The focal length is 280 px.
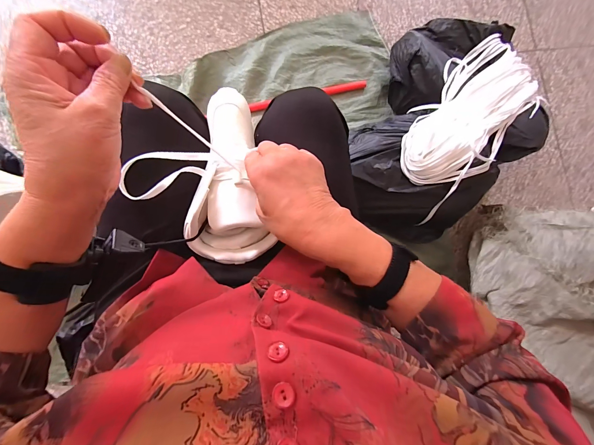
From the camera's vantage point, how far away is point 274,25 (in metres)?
0.89

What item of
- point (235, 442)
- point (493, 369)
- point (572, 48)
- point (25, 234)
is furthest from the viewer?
point (572, 48)

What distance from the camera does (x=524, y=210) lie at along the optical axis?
77.6cm

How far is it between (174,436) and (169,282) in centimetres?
17.9

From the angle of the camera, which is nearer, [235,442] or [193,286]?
[235,442]

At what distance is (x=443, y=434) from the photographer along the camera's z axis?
144 millimetres

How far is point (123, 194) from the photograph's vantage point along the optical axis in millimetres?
314

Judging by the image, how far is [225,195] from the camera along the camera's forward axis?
0.34m

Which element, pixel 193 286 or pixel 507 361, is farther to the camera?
pixel 193 286

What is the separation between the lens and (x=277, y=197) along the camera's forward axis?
25.9 cm

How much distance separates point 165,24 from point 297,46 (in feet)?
1.33

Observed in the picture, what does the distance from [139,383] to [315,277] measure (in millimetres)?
244

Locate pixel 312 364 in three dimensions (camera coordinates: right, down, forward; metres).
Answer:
(0.009, 0.083, 0.161)

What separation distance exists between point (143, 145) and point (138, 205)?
6.9 cm

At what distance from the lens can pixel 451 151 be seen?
2.118 feet

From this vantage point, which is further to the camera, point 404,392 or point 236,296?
point 236,296

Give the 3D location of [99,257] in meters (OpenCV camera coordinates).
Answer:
(-0.176, 0.031, 0.247)

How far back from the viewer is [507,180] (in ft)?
3.14

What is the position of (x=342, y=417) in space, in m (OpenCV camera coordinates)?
(0.024, 0.102, 0.144)

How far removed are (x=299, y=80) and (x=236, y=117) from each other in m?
0.60

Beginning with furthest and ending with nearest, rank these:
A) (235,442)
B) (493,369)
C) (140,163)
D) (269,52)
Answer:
(269,52) → (140,163) → (493,369) → (235,442)

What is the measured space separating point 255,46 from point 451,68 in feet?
1.89

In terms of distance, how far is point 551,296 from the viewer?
0.61 m
